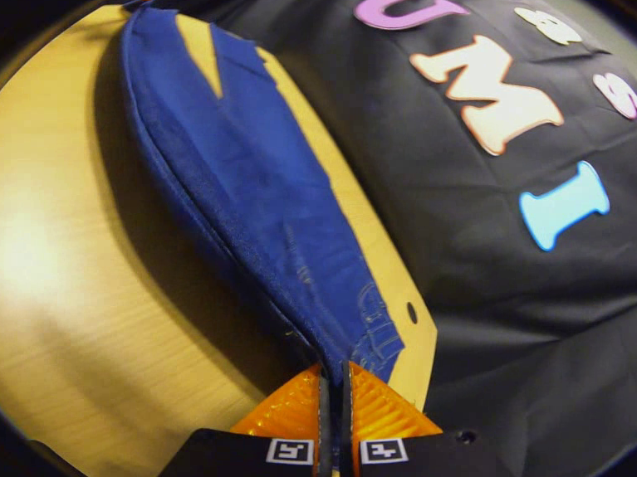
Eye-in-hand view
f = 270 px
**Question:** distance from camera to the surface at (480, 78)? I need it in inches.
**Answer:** about 18.5 inches

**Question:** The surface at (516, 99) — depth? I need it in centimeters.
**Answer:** about 45.2 centimeters

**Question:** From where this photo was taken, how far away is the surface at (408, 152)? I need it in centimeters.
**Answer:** about 62.5 centimeters

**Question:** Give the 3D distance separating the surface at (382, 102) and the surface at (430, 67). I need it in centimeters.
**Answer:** about 17.9 centimeters

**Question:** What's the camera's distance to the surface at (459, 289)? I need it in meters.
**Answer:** about 0.661 meters

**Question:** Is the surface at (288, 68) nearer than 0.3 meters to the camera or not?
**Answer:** no

